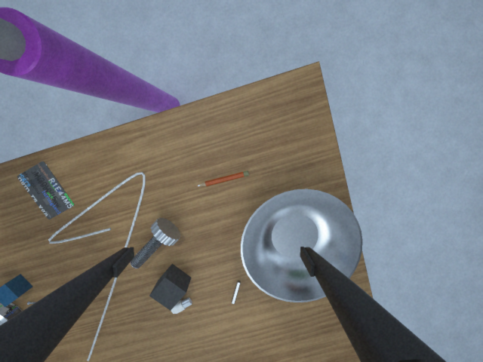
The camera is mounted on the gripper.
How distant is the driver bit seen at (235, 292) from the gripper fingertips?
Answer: 33.8cm
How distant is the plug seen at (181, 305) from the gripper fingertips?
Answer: 36.1cm
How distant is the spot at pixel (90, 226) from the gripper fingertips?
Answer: 37.4cm
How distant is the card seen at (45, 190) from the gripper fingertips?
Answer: 41.0cm
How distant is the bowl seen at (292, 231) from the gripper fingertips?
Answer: 30.2cm
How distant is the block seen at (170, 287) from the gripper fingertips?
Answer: 30.5cm
